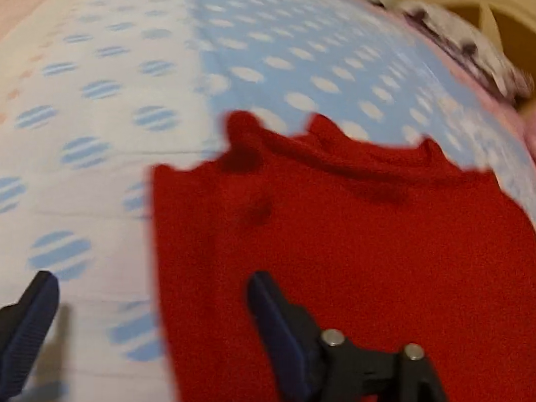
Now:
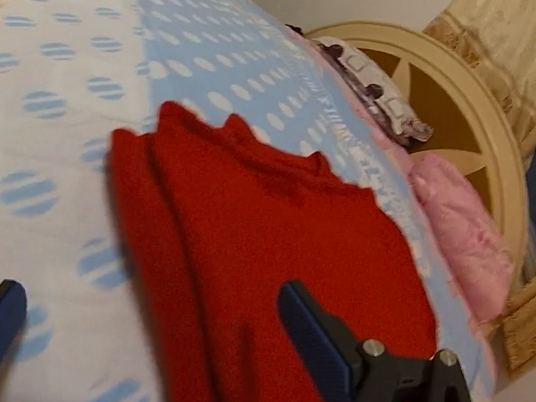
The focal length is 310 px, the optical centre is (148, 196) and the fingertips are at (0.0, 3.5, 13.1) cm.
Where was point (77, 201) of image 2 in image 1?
[115, 258]
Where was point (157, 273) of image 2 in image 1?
[200, 326]
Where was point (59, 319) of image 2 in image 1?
[83, 393]
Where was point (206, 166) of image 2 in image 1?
[277, 187]
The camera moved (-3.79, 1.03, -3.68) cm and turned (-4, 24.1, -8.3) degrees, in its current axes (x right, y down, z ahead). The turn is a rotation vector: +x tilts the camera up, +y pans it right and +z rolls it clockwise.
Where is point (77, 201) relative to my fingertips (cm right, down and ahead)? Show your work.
Match in image 1: (115, 258)
Lens distortion: small
Corrected for the turn = (115, 258) rotated by (4, -24.1, 8.3) degrees = (-39, 227)
Shift in x = -39 - 77 = -116 px
Pixels from centre = -39 - 148 = -187 px
Depth = (focal length * move right - pixels from centre * move ahead) / shift = (310 * (-3.79) - (-187) * (-3.68)) / (-116) = (-1174.9 - 688.16) / (-116) = -1863.06 / (-116) = 16.1 cm
Right of the camera = (x - centre x) * depth / focal length = (77 - 148) * 16.1 / 310 = -3.7 cm
Down from the camera = (y - centre y) * depth / focal length = (201 - 196) * 16.1 / 310 = 0.3 cm
Offset = (right, down, depth) - fingertips = (-3.7, 0.3, 16.1) - (0.0, 3.5, 13.1) = (-3.7, -3.2, 3.0) cm
Is that point where the fingertips would close? no
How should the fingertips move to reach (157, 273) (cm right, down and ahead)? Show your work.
Match in image 1: (200, 326)
Lens distortion: small
Corrected for the turn = (200, 326) rotated by (4, -24.1, 8.3) degrees = (50, 301)
Shift in x = 50 - 157 = -107 px
Pixels from centre = 50 - 148 = -98 px
Depth = (focal length * move right - pixels from centre * move ahead) / shift = (310 * (-3.79) - (-98) * (-3.68)) / (-107) = (-1174.9 - 360.64) / (-107) = -1535.54 / (-107) = 14.4 cm
Right of the camera = (x - centre x) * depth / focal length = (157 - 148) * 14.4 / 310 = 0.4 cm
Down from the camera = (y - centre y) * depth / focal length = (273 - 196) * 14.4 / 310 = 3.6 cm
Offset = (right, down, depth) - fingertips = (0.4, 3.6, 14.4) - (0.0, 3.5, 13.1) = (0.4, 0.1, 1.3) cm
Is that point where the fingertips would close? maybe
